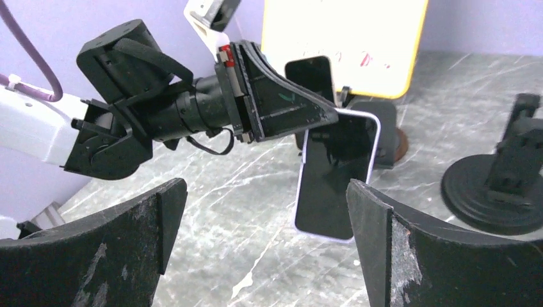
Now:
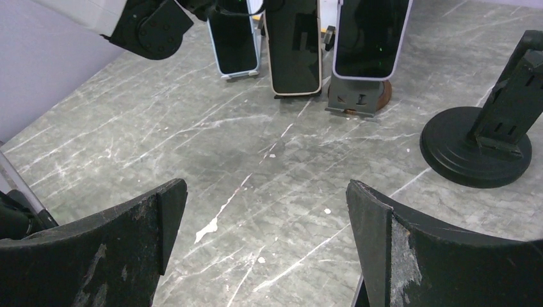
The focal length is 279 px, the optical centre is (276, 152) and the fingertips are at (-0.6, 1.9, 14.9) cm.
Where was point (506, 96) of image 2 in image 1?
[506, 155]
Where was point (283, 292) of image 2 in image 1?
out of view
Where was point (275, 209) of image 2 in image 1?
[305, 262]
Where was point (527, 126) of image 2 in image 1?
[533, 180]
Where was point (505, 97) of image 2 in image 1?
[506, 156]
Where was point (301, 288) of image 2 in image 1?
out of view
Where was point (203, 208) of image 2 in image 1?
[238, 263]
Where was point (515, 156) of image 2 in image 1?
[527, 208]
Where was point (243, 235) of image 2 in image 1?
[277, 288]
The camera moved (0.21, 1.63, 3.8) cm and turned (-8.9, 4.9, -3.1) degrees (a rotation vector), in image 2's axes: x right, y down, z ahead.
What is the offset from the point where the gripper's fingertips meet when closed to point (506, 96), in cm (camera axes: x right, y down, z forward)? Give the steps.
Match in image 1: (506, 155)
Lens distortion: small
Corrected for the turn = (506, 155) rotated by (8.9, -4.9, 3.1) degrees = (471, 124)
Parallax in x = 471 - 506 = -35 px
Pixels from centre = 471 - 276 = 195 px
Depth = (focal length * move right - pixels from centre * move ahead) / parallax = (279 * 0.21 - 195 * 3.8) / (-35) = (58.59 - 741) / (-35) = -682.41 / (-35) = 19.5 cm
Right of the camera ~ 16.3 cm
Down from the camera ~ -4.0 cm
From the fingertips = (right, down, depth) - fingertips = (16.3, -4.0, 19.5) - (-0.6, 1.9, 14.9) = (16.9, -5.9, 4.6) cm
If I closed now, would that point be between the fingertips? no
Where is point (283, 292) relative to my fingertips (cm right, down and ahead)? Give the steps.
Match in image 1: out of view, so can't triangulate
Depth by eye ~ 28.9 cm
Right of the camera ~ 0.8 cm
Down from the camera ~ 14.7 cm
From the fingertips = (right, down, depth) - fingertips = (0.8, 14.7, 28.9) - (-0.6, 1.9, 14.9) = (1.4, 12.8, 14.0) cm
If I closed now, would that point be between the fingertips? no
